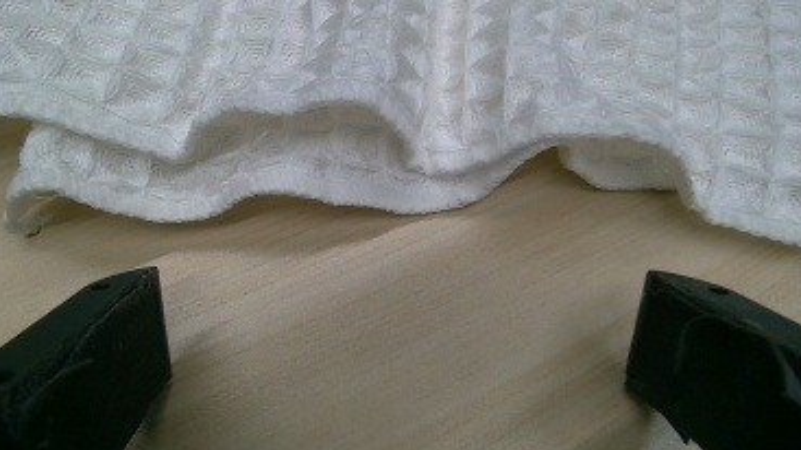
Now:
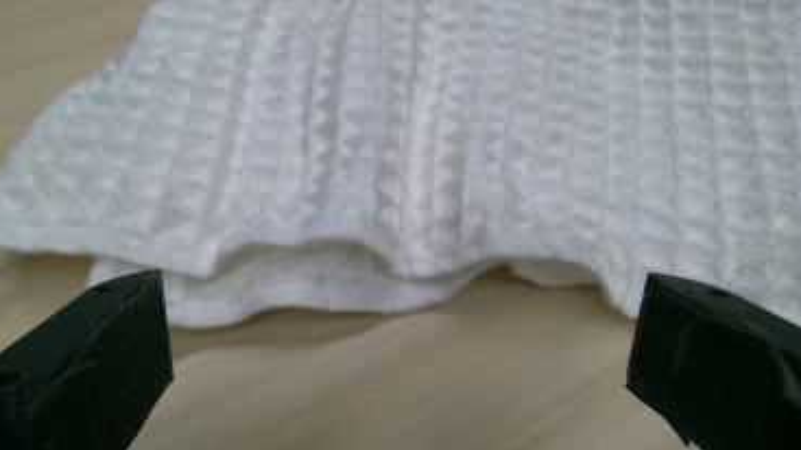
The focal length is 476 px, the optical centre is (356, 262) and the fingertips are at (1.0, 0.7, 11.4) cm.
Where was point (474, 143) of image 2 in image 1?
[519, 9]
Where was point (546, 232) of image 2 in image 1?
[612, 112]
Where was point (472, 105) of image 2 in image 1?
out of view
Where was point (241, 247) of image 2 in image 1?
[220, 116]
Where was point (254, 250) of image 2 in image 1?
[239, 133]
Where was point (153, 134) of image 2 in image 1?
out of view
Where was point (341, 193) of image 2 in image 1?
[351, 51]
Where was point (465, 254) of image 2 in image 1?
[508, 136]
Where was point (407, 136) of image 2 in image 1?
[433, 8]
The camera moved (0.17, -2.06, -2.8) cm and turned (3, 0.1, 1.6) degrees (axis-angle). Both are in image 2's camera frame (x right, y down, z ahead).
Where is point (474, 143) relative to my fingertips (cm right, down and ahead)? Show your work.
Same point in image 1: (519, 9)
Lens distortion: small
Corrected for the turn = (519, 9) rotated by (-3, -0.1, -1.6) degrees = (507, 36)
Shift in y = 36 - 143 = -107 px
Pixels from centre = 36 - 262 = -226 px
Depth = (focal length * move down - pixels from centre * move ahead) / shift = (476 * (-2.06) - (-226) * (-2.8)) / (-107) = (-980.56 - 632.8) / (-107) = -1613.36 / (-107) = 15.1 cm
Right of the camera = (x - centre x) * depth / focal length = (474 - 356) * 15.1 / 476 = 3.7 cm
Down from the camera = (y - centre y) * depth / focal length = (143 - 262) * 15.1 / 476 = -3.8 cm
Offset = (right, down, depth) - fingertips = (3.7, -3.8, 15.1) - (1.0, 0.7, 11.4) = (2.7, -4.5, 3.7) cm
Between the fingers? no
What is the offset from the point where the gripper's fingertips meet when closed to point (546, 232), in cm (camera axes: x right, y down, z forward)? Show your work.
Same point in image 1: (612, 112)
Lens distortion: small
Corrected for the turn = (612, 112) rotated by (-3, -0.1, -1.6) degrees = (603, 132)
Shift in y = 132 - 232 = -100 px
Pixels from centre = 132 - 262 = -130 px
Depth = (focal length * move down - pixels from centre * move ahead) / shift = (476 * (-2.06) - (-130) * (-2.8)) / (-100) = (-980.56 - 364) / (-100) = -1344.56 / (-100) = 13.4 cm
Right of the camera = (x - centre x) * depth / focal length = (546 - 356) * 13.4 / 476 = 5.3 cm
Down from the camera = (y - centre y) * depth / focal length = (232 - 262) * 13.4 / 476 = -0.8 cm
Offset = (right, down, depth) - fingertips = (5.3, -0.8, 13.4) - (1.0, 0.7, 11.4) = (4.3, -1.5, 2.0) cm
Between the fingers? no
